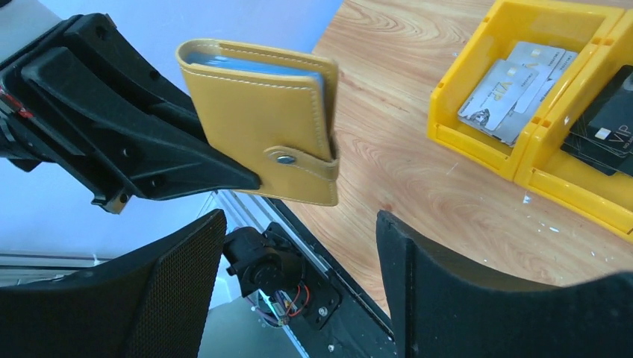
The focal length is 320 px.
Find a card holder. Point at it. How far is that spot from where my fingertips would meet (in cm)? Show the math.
Where the fingertips would meet: at (300, 219), depth ≈ 14.9 cm
Card holder: at (264, 111), depth ≈ 14.7 cm
Ahead = object depth - fingertip depth = 14.7 - 14.9 = -0.2 cm
Right of the fingertips ≈ -1.6 cm
Down from the fingertips ≈ -5.0 cm
Distance = √(ahead² + right² + down²) = √((-0.2)² + (-1.6)² + (-5.0)²) = 5.3 cm
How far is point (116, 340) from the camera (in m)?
0.067
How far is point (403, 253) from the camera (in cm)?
10.4
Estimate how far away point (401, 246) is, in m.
0.107
